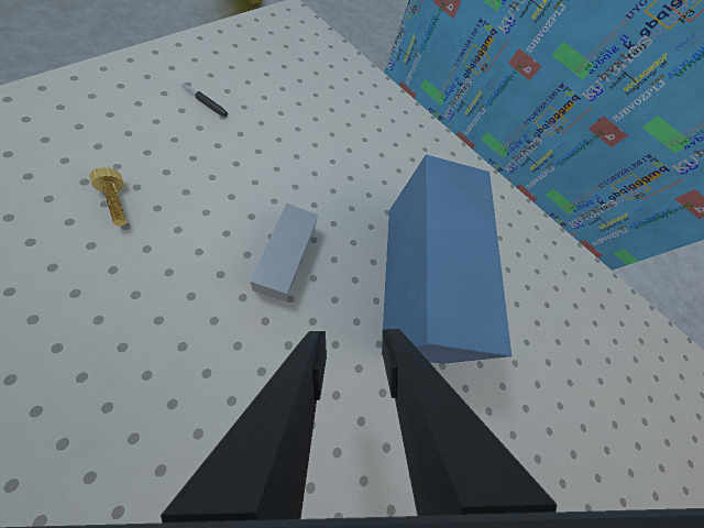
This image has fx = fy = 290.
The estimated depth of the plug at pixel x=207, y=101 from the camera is 26.9 centimetres.
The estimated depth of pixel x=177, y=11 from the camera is 154.9 centimetres.
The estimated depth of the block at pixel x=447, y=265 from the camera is 17.8 centimetres.
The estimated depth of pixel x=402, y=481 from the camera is 19.8 centimetres.
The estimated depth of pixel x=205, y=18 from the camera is 158.0 centimetres.
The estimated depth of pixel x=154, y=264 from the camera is 21.2 centimetres.
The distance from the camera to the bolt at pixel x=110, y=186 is 21.3 centimetres.
